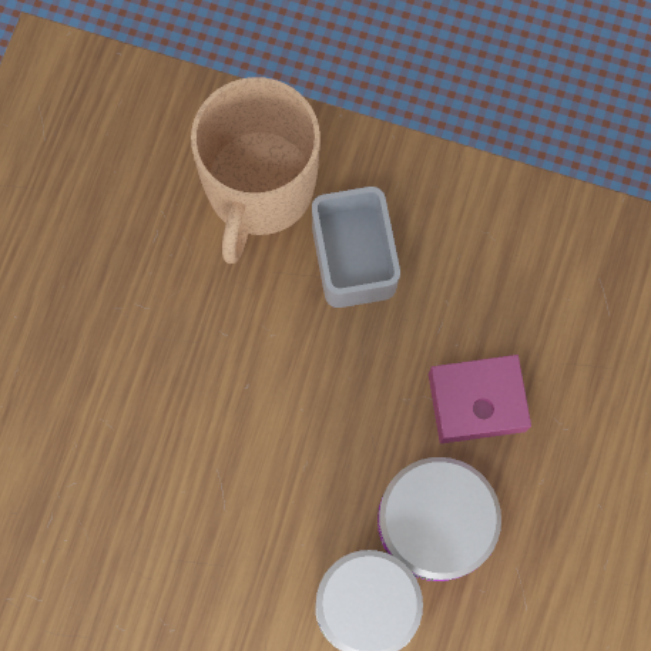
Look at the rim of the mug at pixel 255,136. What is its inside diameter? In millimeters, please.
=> 83 millimetres
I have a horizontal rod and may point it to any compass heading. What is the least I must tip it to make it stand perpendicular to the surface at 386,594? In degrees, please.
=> 90 degrees
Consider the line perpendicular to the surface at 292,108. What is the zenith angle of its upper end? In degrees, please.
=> 89 degrees
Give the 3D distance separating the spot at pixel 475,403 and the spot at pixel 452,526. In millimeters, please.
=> 93 millimetres
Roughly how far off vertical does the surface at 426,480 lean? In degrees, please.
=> 90 degrees
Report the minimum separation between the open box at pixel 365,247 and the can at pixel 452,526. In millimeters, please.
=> 127 millimetres
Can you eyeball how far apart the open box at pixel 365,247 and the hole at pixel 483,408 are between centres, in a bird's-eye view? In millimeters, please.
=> 152 millimetres
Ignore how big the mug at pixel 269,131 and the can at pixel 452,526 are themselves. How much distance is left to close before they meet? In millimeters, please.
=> 191 millimetres
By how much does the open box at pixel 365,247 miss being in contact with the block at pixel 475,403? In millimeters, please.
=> 64 millimetres
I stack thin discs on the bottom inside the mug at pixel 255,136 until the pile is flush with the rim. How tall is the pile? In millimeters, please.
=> 84 millimetres
